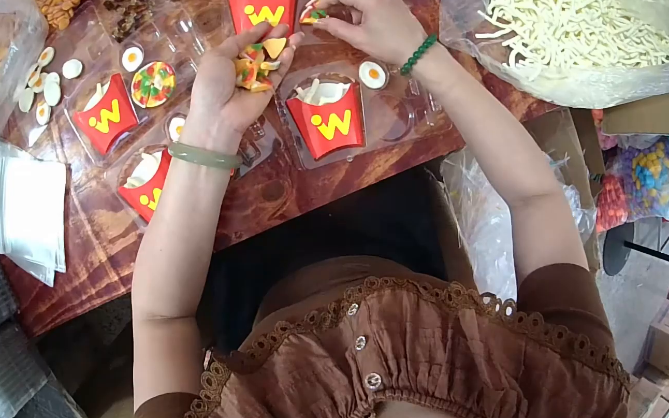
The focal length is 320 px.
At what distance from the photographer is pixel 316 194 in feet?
1.247

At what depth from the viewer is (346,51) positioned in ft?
1.163

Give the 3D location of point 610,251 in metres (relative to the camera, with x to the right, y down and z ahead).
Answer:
(1.827, 0.268, 1.497)

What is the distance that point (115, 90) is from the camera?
0.289 meters

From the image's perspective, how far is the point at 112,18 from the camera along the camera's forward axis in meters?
0.286

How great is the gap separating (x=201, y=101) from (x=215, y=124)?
0.085 feet

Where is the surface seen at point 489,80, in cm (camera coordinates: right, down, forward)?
(22.4, -18.7, 39.4)

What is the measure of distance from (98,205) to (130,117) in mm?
120

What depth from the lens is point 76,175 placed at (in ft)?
1.026

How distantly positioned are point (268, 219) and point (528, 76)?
1.401 feet

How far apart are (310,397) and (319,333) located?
63 millimetres

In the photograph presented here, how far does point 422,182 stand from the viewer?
0.585m

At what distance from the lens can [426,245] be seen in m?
0.565

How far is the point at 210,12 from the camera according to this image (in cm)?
31.9

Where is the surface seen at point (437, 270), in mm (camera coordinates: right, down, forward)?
(187, 111, 550)

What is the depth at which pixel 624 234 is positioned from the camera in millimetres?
1512

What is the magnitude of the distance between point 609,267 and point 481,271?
1817 mm
